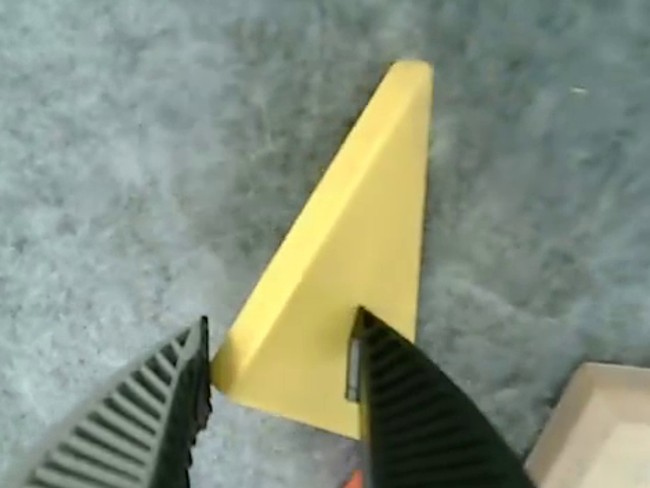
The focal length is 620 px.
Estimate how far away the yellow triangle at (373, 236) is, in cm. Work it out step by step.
Physical size ≈ 6.0 cm
Edges: (277, 414), (427, 138)
Size in the image = √((427 − 277)² + (414 − 138)²) = 314 px
Depth = focal length × physical size / size in the image = 620 × 6.0 / 314 = 11.8 cm
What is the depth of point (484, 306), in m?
0.14
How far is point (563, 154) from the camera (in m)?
0.12
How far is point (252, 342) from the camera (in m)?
0.12
